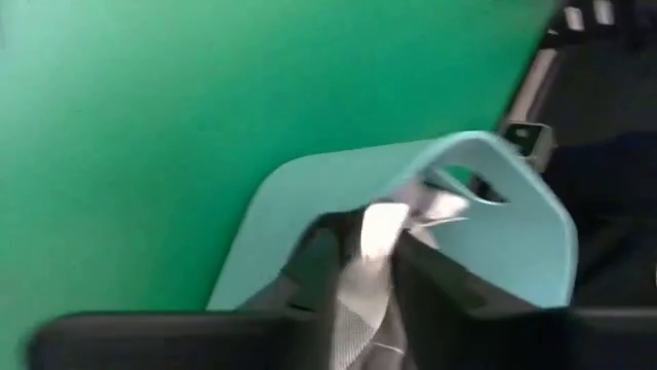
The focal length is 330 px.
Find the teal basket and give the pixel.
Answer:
(513,207)

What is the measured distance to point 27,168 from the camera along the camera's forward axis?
0.14 meters

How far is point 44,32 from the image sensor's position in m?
0.14

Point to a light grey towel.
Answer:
(361, 293)

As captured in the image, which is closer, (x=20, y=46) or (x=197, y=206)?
(x=20, y=46)

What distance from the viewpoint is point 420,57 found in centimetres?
27.0

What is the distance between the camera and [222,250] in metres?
0.20

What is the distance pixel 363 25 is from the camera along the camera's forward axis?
23.1 centimetres

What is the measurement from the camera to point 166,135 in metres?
0.17

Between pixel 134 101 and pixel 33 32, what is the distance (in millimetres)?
42

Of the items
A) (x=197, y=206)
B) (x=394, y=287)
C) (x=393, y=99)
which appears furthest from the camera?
(x=393, y=99)

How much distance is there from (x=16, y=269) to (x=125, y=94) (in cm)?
8.9

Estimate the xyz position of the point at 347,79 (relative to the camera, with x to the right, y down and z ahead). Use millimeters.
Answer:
(11, -75, 230)

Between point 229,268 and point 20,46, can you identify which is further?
point 229,268

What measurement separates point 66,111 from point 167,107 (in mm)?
41

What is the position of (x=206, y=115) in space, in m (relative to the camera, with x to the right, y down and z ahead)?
(-0.067, -0.039, 0.178)

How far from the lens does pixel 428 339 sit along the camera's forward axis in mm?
72

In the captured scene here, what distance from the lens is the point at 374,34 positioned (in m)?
0.24
